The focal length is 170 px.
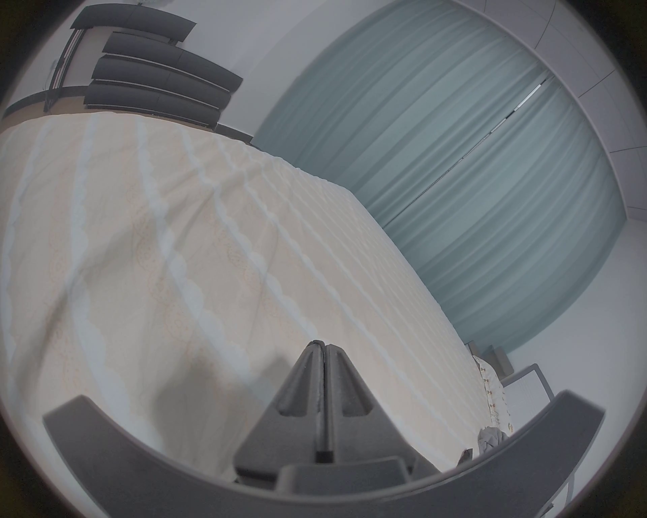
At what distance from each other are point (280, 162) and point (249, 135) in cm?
182.0

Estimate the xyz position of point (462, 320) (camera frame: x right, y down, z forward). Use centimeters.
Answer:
(115.0, 50.3, 116.1)

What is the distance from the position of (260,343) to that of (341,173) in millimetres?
1460

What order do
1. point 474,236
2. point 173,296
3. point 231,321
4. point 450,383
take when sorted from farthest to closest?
point 474,236, point 450,383, point 231,321, point 173,296

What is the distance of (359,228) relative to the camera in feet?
1.999

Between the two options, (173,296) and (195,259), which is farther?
(195,259)

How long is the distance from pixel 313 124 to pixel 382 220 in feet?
3.571

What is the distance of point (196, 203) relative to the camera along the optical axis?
0.525ft

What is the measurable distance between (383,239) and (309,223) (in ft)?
1.930

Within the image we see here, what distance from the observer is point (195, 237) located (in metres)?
0.140

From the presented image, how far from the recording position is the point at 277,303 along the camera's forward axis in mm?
166

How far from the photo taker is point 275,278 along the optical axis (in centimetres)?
18.4

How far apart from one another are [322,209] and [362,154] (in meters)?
1.102

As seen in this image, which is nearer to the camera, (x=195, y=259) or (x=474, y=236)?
(x=195, y=259)

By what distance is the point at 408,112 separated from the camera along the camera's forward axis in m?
1.001

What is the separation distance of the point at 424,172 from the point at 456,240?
1.780 feet

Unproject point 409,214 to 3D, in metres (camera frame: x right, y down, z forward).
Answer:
(0.631, -0.326, 1.180)

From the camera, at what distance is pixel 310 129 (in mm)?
1400

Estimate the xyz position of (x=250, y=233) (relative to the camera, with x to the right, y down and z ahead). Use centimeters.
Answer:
(-8.6, -3.0, 19.9)

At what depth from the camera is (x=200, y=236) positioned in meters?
0.144

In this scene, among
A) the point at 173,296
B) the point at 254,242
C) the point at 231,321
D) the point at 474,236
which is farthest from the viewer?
the point at 474,236

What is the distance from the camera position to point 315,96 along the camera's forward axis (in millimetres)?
1286

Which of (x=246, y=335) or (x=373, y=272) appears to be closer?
(x=246, y=335)
